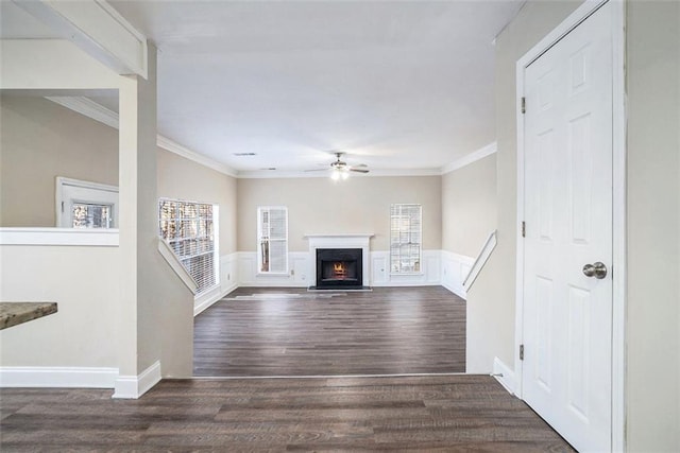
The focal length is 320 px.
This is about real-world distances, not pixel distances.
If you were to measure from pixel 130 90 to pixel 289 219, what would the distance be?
5.51 meters

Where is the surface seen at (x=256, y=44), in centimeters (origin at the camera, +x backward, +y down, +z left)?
(-222, -129, 59)

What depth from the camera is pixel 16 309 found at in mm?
1094

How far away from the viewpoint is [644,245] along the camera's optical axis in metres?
1.17

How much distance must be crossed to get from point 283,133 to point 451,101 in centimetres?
217

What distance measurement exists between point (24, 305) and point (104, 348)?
124cm

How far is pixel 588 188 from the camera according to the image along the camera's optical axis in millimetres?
1432

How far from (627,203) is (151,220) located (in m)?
2.62

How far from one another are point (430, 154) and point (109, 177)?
4835 millimetres

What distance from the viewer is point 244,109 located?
3.42 meters

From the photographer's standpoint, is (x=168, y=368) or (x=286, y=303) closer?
(x=168, y=368)

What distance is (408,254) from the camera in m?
7.58

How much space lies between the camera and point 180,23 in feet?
6.60

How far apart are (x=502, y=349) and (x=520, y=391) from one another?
285 millimetres

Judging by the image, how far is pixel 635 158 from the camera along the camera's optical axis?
1199 mm

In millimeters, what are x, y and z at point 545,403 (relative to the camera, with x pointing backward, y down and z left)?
(-1709, 960, -1112)

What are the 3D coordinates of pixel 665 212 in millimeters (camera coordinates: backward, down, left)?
(-1094, -48, -1127)

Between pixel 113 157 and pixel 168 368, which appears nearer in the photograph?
pixel 168 368

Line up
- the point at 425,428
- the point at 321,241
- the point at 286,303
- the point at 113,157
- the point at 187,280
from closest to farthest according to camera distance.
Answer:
the point at 425,428
the point at 187,280
the point at 113,157
the point at 286,303
the point at 321,241

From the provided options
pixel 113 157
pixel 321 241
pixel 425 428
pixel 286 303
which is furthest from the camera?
pixel 321 241

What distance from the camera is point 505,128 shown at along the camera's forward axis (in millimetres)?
2117

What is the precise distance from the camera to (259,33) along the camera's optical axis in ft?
6.89

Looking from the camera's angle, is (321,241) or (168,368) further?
(321,241)
